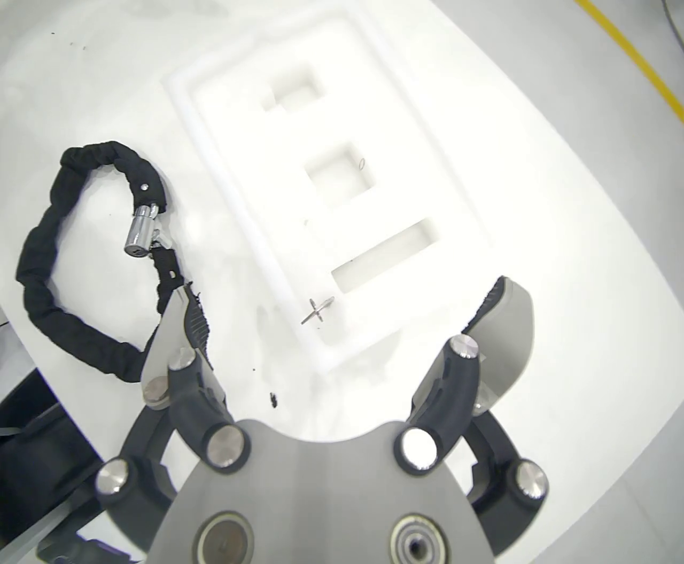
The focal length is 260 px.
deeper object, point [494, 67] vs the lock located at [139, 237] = point [494, 67]
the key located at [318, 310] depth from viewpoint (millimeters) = 217
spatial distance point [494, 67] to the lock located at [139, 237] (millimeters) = 400
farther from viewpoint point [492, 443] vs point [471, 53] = point [471, 53]
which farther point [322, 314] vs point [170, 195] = point [170, 195]
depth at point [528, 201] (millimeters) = 253
